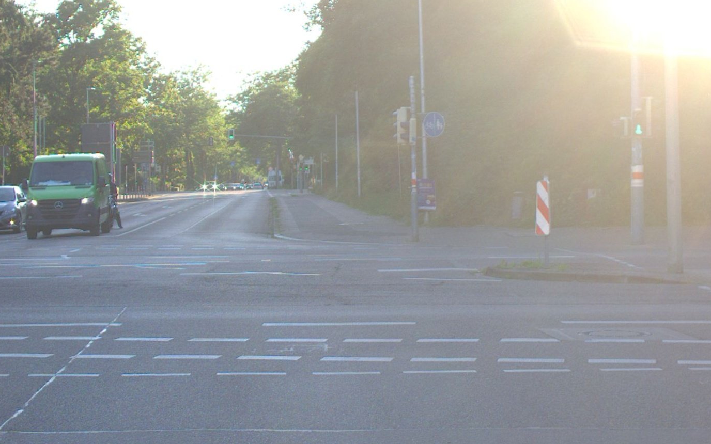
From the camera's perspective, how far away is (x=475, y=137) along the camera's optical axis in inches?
1932

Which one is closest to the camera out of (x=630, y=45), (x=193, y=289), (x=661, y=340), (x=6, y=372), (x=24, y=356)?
(x=6, y=372)

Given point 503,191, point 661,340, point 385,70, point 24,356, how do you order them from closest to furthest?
point 24,356 → point 661,340 → point 503,191 → point 385,70

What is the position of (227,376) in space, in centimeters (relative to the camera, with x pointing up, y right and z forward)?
(-117, -98, 1344)

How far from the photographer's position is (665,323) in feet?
58.4

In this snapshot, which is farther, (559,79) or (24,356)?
(559,79)

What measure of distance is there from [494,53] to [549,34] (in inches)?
354

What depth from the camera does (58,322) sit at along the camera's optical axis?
60.3ft

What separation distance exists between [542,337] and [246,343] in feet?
8.95

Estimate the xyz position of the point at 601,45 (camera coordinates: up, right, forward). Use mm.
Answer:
(4326, 6059, 43726)

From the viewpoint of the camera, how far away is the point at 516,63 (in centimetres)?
4861

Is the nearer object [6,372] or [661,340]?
[6,372]

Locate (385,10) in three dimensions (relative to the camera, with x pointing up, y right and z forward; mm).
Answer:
(6394, 919, 53749)

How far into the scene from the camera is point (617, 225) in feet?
146

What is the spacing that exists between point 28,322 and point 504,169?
3081 cm

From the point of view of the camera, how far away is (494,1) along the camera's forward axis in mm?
45571

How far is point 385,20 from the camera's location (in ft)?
173

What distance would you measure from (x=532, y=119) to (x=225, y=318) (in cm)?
2930

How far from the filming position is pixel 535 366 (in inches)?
555

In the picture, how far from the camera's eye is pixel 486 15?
5402cm

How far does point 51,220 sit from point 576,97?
14966 mm

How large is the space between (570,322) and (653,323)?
83cm

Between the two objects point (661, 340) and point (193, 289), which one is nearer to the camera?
point (661, 340)
